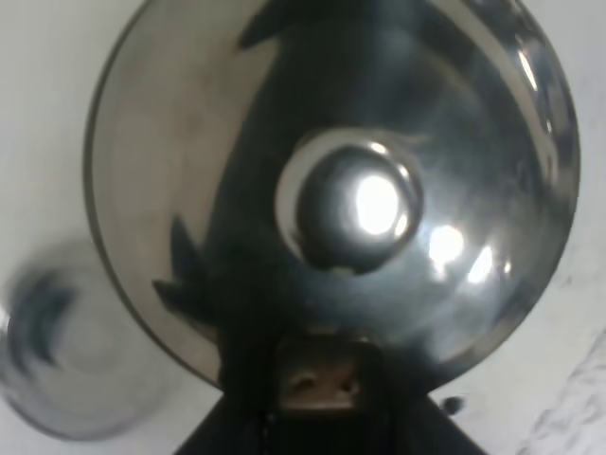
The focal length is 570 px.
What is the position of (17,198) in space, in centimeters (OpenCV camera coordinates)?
(-14.4, -1.6, 28.8)

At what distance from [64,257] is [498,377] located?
207 millimetres

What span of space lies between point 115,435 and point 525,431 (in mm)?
183

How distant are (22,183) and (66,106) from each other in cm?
4.4

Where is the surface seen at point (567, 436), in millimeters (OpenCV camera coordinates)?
(106, 84, 238)

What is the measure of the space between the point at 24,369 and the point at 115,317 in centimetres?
5.3

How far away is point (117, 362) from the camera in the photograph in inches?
10.69

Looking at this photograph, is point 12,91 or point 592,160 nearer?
point 592,160

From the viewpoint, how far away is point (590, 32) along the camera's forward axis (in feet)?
0.783

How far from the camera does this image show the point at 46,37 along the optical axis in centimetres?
28.9

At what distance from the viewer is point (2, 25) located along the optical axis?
0.964 feet

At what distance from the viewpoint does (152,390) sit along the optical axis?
0.883 ft

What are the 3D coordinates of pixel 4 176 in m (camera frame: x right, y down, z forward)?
(-0.152, -0.027, 0.290)

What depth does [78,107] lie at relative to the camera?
28.4 cm

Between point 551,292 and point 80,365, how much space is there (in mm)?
215

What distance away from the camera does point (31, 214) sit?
0.937ft

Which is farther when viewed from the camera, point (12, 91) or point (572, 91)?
point (12, 91)

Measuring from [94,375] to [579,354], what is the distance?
216 millimetres

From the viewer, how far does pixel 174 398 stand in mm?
268

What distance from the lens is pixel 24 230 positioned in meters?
0.286
